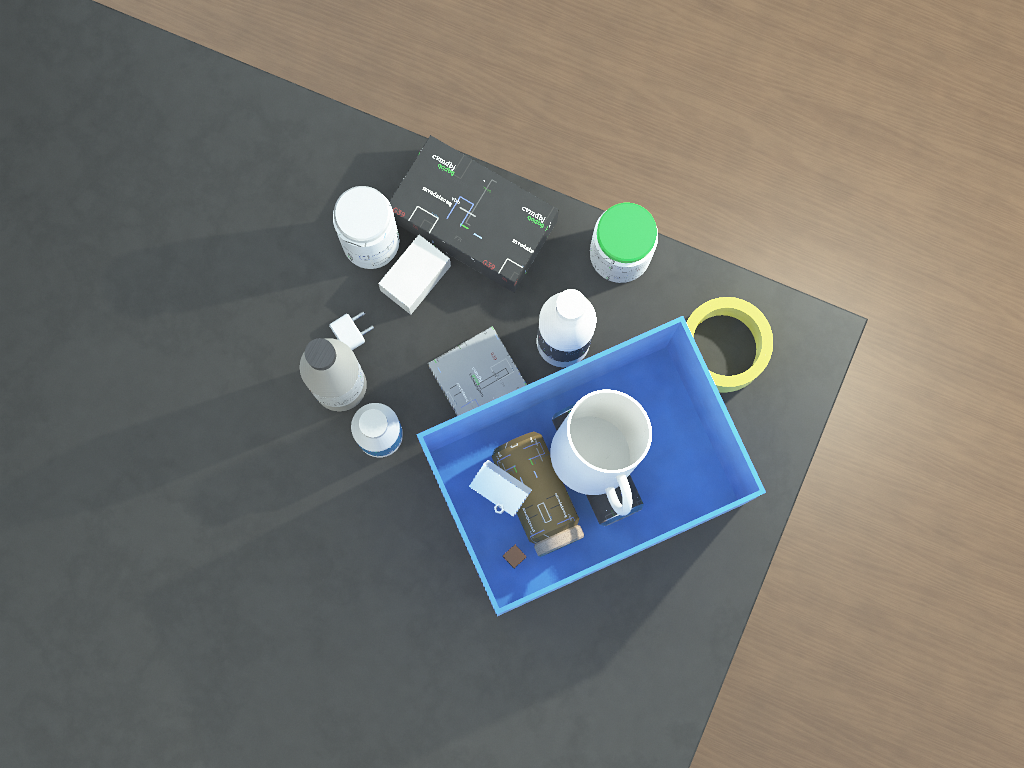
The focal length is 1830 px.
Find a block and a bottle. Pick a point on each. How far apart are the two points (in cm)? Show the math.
Block: pixel (500, 487), depth ≈ 195.0 cm
Bottle: pixel (333, 374), depth ≈ 187.1 cm
Difference in the image plane ≈ 20.8 cm
Depth difference = 195.0 − 187.1 = 7.9 cm
Total distance = √(difference in the image plane² + depth difference²) = √(20.8² + 7.9²) = 22.2 cm
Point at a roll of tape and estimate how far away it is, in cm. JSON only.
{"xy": [752, 323], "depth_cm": 203.0}
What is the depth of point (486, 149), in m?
2.877
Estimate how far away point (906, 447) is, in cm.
281.8
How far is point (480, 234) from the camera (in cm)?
201.0
